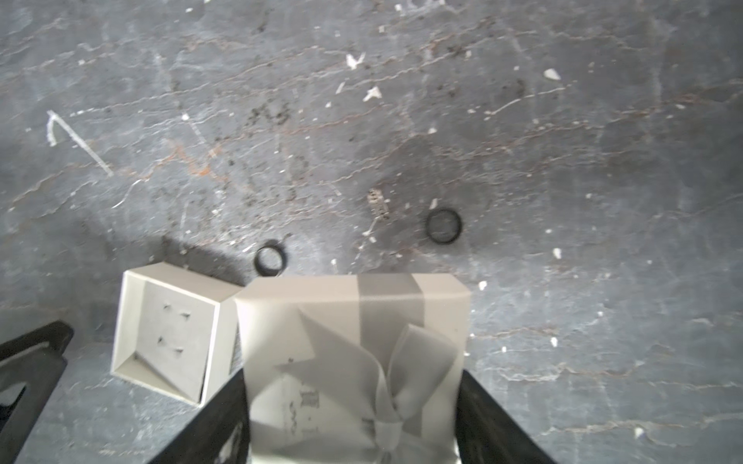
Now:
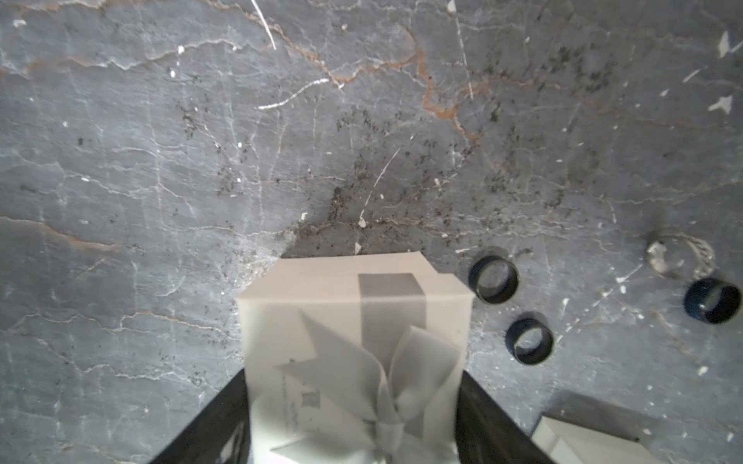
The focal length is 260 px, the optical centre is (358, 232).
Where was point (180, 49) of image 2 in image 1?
[73, 194]
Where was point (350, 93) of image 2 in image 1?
[152, 182]
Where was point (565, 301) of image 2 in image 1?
[334, 261]
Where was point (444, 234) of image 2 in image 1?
[231, 242]
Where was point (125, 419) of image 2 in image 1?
[96, 418]
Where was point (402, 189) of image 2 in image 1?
[197, 223]
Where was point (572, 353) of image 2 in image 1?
hidden
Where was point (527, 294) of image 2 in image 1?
[304, 265]
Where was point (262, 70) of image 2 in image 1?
[109, 188]
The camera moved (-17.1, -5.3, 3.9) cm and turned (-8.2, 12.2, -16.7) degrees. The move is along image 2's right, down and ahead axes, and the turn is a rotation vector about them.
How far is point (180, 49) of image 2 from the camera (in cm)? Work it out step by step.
Match in image 1: (73, 194)
Lens distortion: small, but non-square pixels can throw off triangulation
Estimated depth ≈ 10.8 cm
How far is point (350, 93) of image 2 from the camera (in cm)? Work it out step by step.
Match in image 1: (152, 182)
Lens distortion: small, but non-square pixels can throw off triangulation
Estimated depth ≈ 11.5 cm
